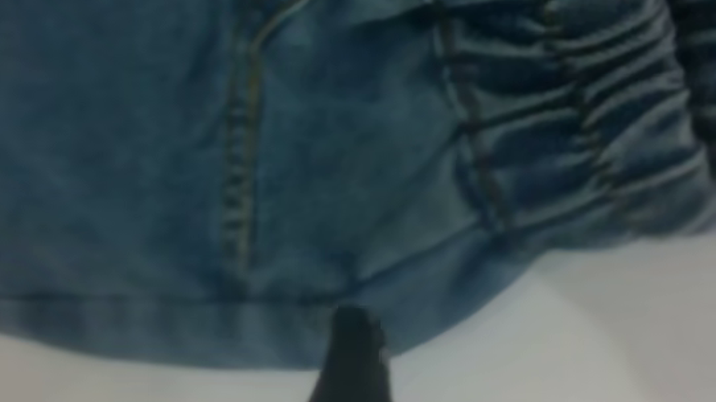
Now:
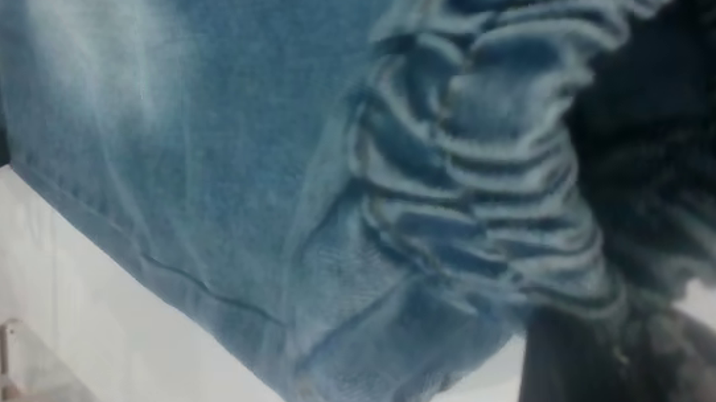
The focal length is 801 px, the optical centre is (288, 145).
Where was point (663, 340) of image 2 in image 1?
on the gripper
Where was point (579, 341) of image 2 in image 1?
on the gripper
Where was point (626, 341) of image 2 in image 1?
on the gripper
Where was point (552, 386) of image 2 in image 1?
on the gripper
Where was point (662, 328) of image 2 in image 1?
on the gripper
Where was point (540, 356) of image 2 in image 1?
on the gripper
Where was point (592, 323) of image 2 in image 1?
on the gripper
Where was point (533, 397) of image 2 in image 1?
on the gripper
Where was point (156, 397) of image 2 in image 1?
out of view
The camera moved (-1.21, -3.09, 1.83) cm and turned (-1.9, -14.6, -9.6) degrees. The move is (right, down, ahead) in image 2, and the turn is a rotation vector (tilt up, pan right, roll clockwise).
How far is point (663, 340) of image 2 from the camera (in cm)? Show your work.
Match in image 1: it moves with the camera, so can't triangulate
Depth by eye ≈ 10.9 cm
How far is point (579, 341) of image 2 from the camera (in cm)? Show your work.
Match in image 1: it moves with the camera, so can't triangulate
Depth by eye ≈ 10.9 cm
